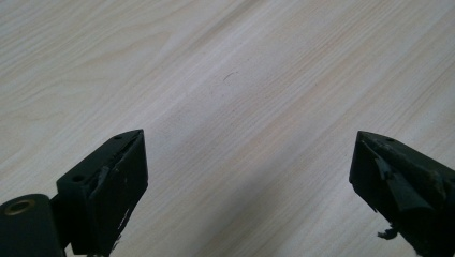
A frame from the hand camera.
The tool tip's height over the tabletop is 3.9 centimetres.
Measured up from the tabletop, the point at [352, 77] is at 0.0 centimetres.
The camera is 15.0 centimetres above the tabletop.
